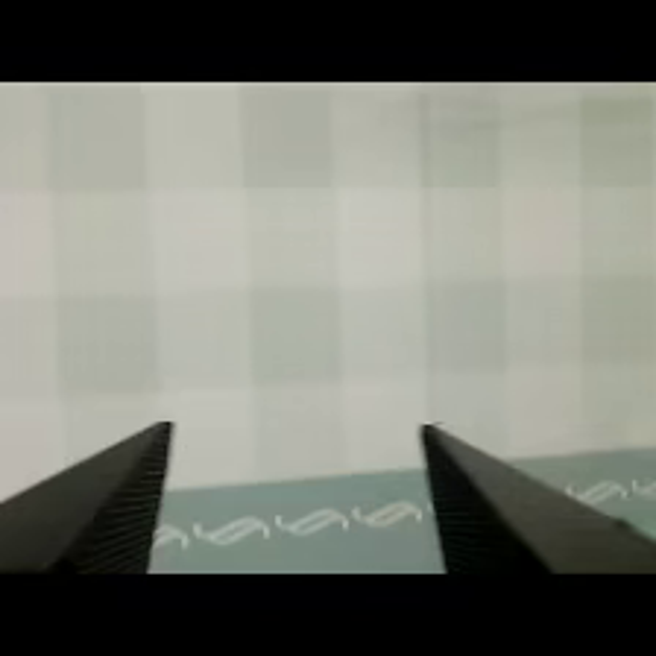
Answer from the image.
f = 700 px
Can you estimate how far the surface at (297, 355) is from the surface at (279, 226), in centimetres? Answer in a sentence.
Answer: The direct distance between the surface at (279, 226) and the surface at (297, 355) works out to 6 centimeters.
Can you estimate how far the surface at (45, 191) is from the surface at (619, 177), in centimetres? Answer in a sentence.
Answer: The direct distance between the surface at (619, 177) and the surface at (45, 191) works out to 26 centimeters.
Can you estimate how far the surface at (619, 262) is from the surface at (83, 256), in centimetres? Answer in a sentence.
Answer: The direct distance between the surface at (83, 256) and the surface at (619, 262) works out to 25 centimeters.
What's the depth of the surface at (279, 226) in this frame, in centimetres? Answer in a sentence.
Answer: From where the picture was taken, the surface at (279, 226) is about 30 centimeters away.
